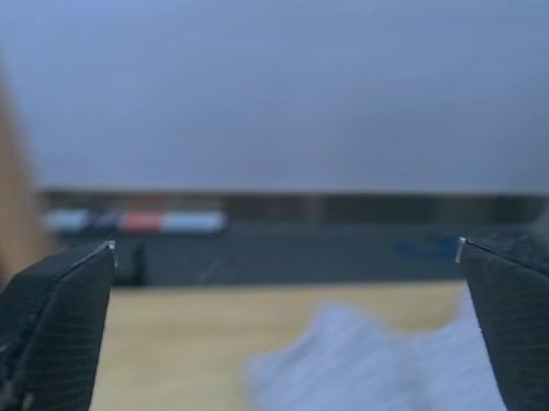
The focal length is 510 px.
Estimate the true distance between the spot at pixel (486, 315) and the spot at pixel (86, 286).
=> Just about 7.3 cm.
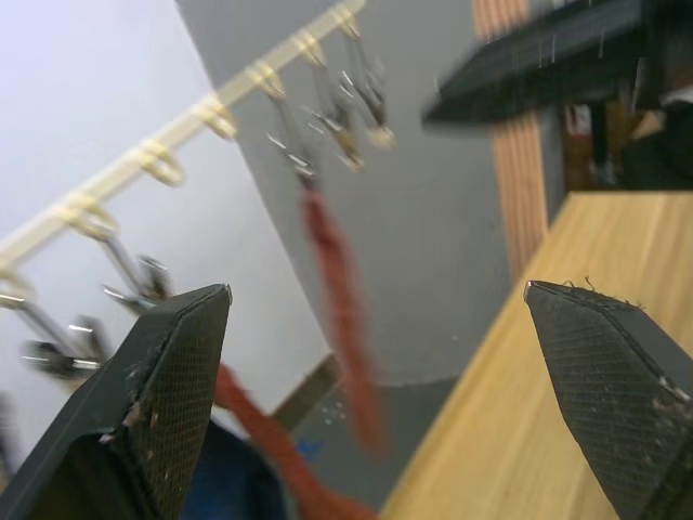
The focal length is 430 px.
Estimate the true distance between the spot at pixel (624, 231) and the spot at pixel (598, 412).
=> Just about 42.7 cm.
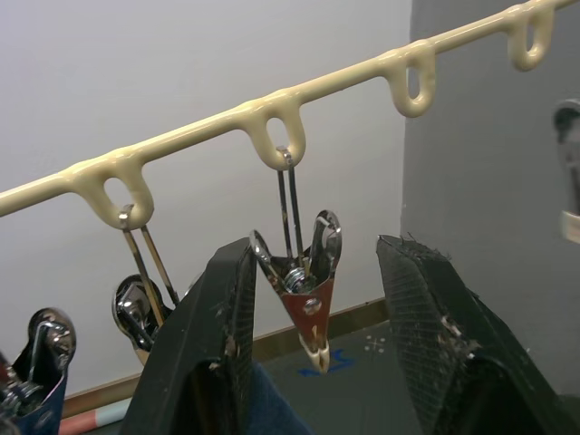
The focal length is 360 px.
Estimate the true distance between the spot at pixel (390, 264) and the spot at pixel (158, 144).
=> Just about 8.3 cm.
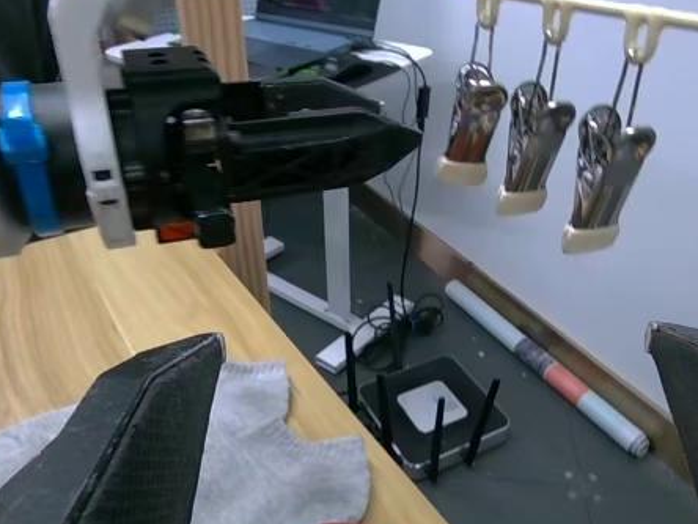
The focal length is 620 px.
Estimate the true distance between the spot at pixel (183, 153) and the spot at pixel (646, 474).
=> Just about 115.0 cm.
